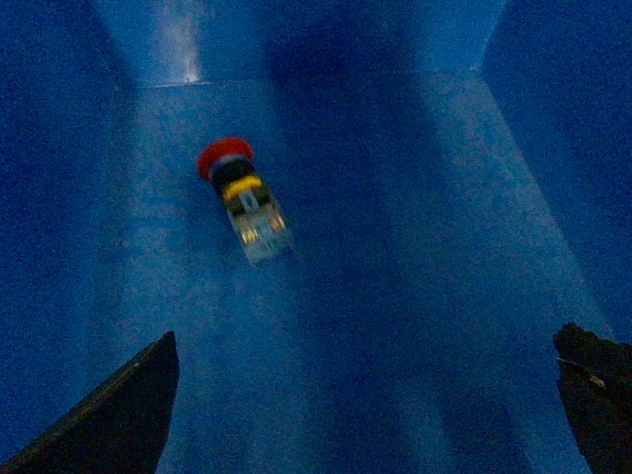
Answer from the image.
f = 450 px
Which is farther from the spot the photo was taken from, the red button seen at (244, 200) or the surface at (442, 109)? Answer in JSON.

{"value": "surface at (442, 109)"}

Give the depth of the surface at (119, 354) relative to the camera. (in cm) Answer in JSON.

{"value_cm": 25.7}

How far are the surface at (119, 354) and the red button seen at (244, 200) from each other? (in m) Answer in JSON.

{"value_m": 0.116}

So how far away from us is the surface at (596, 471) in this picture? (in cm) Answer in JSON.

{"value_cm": 8.6}

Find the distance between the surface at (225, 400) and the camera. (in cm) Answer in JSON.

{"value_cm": 24.6}

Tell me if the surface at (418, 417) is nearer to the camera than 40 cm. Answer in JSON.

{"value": true}

